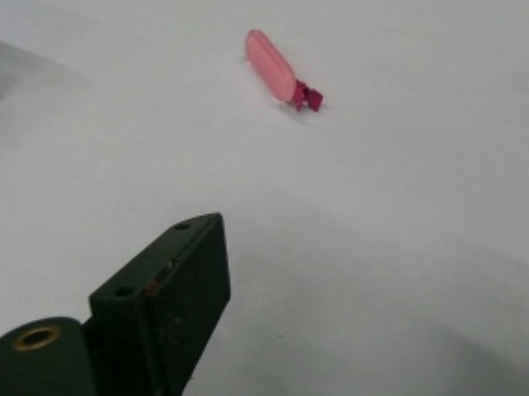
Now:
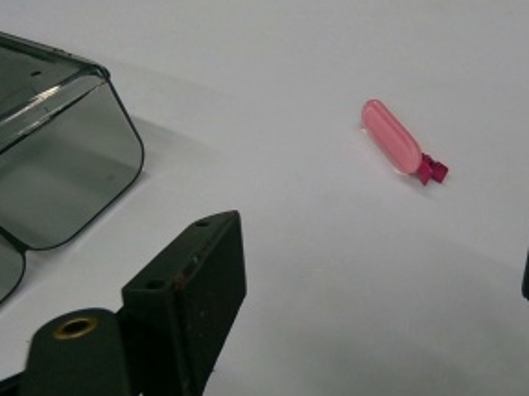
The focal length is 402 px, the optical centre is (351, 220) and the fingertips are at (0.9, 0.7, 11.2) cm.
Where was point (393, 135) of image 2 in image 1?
[270, 63]
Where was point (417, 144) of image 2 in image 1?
[292, 71]
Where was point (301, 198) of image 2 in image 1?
[172, 123]
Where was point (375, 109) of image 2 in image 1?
[256, 40]
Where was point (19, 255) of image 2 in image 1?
out of view
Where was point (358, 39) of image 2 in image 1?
out of view
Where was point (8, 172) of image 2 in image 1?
out of view
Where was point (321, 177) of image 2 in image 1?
[196, 104]
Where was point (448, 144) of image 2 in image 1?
[331, 78]
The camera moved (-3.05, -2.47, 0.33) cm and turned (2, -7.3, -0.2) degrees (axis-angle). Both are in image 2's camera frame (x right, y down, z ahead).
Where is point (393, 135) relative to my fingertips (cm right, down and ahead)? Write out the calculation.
In image 1: (270, 63)
Lens distortion: small
With the camera's turn undone = (270, 63) rotated by (-2, 7.3, 0.2) degrees = (323, 81)
Disparity in x = 323 - 393 = -70 px
Pixels from centre = 323 - 351 = -28 px
Depth = (focal length * move right - pixels from centre * move ahead) / disparity = (402 * (-3.05) - (-28) * 0.33) / (-70) = (-1226.1 - (-9.24)) / (-70) = -1216.86 / (-70) = 17.4 cm
Right of the camera = (x - centre x) * depth / focal length = (393 - 351) * 17.4 / 402 = 1.8 cm
Down from the camera = (y - centre y) * depth / focal length = (135 - 220) * 17.4 / 402 = -3.7 cm
From the fingertips = (right, down, depth) - fingertips = (1.8, -3.7, 17.4) - (0.9, 0.7, 11.2) = (0.9, -4.4, 6.2) cm
Would the fingertips close on that exact spot? no
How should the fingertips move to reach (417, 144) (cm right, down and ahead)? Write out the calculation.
In image 1: (292, 71)
Lens distortion: small
With the camera's turn undone = (292, 71) rotated by (-2, 7.3, 0.2) degrees = (345, 88)
Disparity in x = 345 - 417 = -72 px
Pixels from centre = 345 - 351 = -6 px
Depth = (focal length * move right - pixels from centre * move ahead) / disparity = (402 * (-3.05) - (-6) * 0.33) / (-72) = (-1226.1 - (-1.98)) / (-72) = -1224.12 / (-72) = 17.0 cm
Right of the camera = (x - centre x) * depth / focal length = (417 - 351) * 17.0 / 402 = 2.8 cm
Down from the camera = (y - centre y) * depth / focal length = (144 - 220) * 17.0 / 402 = -3.2 cm
From the fingertips = (right, down, depth) - fingertips = (2.8, -3.2, 17.0) - (0.9, 0.7, 11.2) = (1.9, -3.9, 5.8) cm
Would the fingertips close on that exact spot? no
